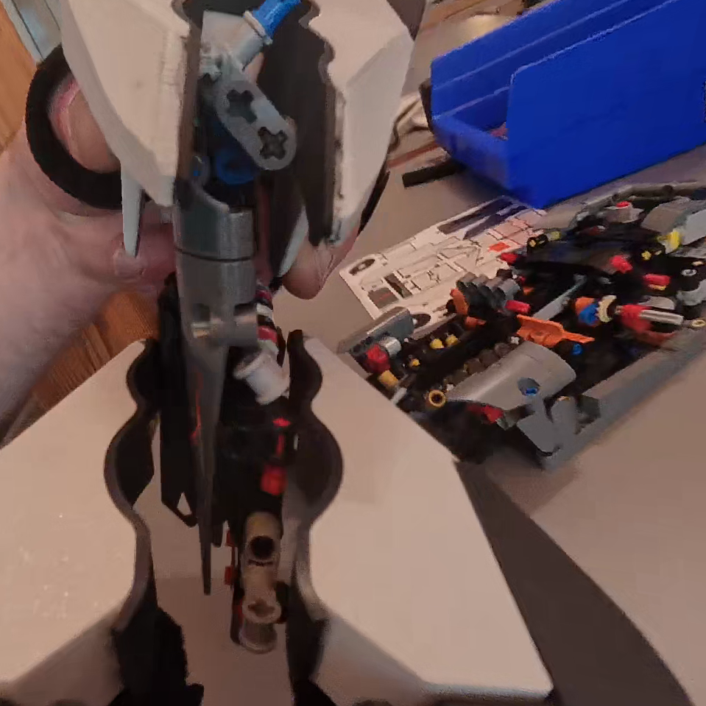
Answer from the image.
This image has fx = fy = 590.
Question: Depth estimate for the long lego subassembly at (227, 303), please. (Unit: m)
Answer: 0.101 m.

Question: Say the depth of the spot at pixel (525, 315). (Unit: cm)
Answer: 31.3 cm.

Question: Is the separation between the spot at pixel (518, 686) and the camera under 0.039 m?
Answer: No.

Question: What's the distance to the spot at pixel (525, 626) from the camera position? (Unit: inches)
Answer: 2.9 in.

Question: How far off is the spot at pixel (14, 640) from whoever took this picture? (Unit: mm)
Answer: 57 mm.

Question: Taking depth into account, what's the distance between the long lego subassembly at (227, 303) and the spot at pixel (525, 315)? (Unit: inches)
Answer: 9.2 in.

